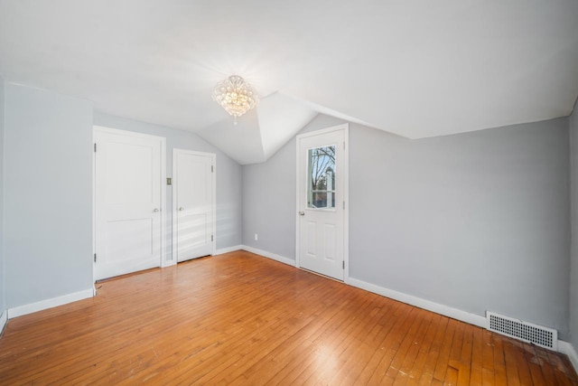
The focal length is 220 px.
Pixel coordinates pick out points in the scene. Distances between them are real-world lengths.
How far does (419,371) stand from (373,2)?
240 cm

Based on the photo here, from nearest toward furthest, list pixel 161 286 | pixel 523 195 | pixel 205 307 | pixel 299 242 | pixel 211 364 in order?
pixel 211 364
pixel 523 195
pixel 205 307
pixel 161 286
pixel 299 242

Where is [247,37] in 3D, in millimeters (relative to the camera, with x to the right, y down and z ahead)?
(-292, -1104, 1549)

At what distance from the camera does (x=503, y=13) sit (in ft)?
3.53

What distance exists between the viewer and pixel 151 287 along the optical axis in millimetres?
2930

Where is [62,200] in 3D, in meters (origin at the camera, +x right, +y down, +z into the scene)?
(-2.60, 0.08, 2.51)

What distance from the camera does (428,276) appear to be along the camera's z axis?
2.45 m

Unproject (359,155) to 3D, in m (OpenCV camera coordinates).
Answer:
(0.98, -0.52, 3.00)

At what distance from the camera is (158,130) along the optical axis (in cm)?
363

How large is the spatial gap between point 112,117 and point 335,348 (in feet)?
13.2

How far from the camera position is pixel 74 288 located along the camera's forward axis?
8.44 ft

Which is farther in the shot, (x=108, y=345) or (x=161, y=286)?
(x=161, y=286)

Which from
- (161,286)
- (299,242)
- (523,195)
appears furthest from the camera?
(299,242)

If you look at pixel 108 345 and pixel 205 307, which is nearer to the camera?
pixel 108 345

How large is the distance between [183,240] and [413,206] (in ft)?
12.2

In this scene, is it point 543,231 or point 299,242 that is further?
point 299,242

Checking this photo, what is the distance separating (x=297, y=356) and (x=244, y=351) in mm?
438

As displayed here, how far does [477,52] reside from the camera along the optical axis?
1.31 metres

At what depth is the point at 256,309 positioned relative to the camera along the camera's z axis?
7.94 feet

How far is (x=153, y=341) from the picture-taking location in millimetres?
1897

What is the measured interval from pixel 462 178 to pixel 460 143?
368 millimetres

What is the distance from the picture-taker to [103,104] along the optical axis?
2797 mm

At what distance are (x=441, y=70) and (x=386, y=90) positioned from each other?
1.32ft
